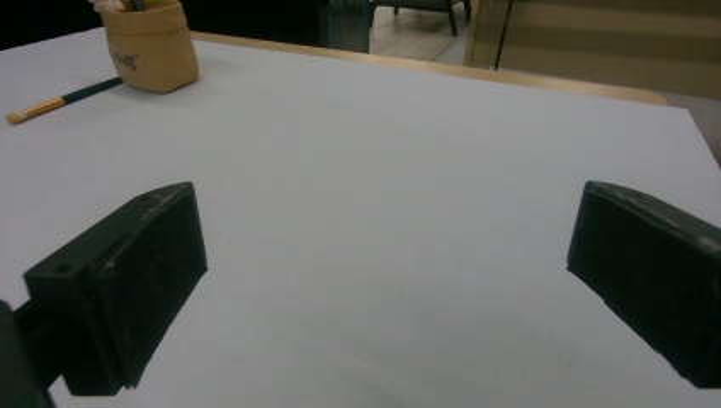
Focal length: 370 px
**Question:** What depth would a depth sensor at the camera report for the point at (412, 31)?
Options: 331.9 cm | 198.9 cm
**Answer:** 331.9 cm

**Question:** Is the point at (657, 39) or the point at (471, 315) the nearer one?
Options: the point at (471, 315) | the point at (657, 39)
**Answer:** the point at (471, 315)

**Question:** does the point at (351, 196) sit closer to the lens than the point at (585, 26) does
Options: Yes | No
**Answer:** Yes

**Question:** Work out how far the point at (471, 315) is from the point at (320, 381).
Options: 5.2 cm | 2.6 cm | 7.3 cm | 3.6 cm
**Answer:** 7.3 cm

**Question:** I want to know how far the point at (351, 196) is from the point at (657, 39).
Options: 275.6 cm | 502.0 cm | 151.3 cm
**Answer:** 151.3 cm

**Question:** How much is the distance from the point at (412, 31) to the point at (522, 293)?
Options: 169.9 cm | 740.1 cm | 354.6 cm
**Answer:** 354.6 cm

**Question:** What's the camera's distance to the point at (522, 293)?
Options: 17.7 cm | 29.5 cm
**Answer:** 17.7 cm

